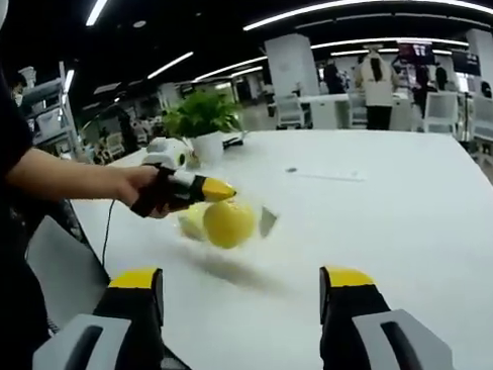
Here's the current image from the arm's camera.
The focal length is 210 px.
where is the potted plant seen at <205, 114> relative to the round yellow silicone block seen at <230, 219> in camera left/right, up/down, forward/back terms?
left: 135 mm, up: 331 mm and forward: 571 mm
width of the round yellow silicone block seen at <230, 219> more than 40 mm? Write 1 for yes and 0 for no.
1
